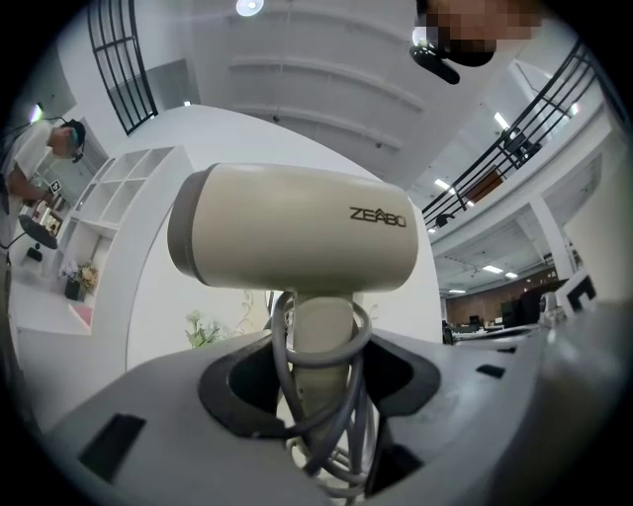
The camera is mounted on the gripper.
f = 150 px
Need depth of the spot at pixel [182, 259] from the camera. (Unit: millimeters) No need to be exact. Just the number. 66
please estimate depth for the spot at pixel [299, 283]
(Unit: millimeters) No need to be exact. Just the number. 76
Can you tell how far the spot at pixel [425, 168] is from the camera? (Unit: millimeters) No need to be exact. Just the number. 3564
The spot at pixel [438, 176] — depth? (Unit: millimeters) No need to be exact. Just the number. 3714
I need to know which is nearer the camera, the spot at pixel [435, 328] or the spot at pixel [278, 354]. spot at pixel [278, 354]
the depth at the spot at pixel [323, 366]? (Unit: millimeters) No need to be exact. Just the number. 72
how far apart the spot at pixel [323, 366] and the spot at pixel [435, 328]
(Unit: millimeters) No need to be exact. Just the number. 1135
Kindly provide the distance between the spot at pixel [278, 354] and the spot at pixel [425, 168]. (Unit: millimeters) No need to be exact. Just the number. 5493
